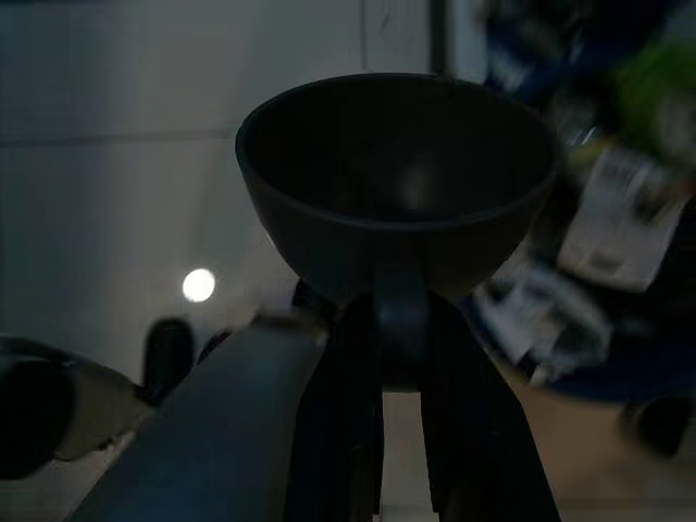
### what depth is the spot at (508,101) at
141 mm

### Please tell me the depth of the spot at (614,237) as seen from the camera.
324 mm

### Please determine whether the spot at (512,450) is closer to the camera than the dark bowl at (397,179).
yep

### Now find how far the dark bowl at (397,179) is from the spot at (614,237).
232 mm

### Note to self: check how much farther the spot at (149,333) is from the camera than the spot at (86,429).
249 mm

### How far does the spot at (482,224) lie from the point of view of this shot?
96 mm

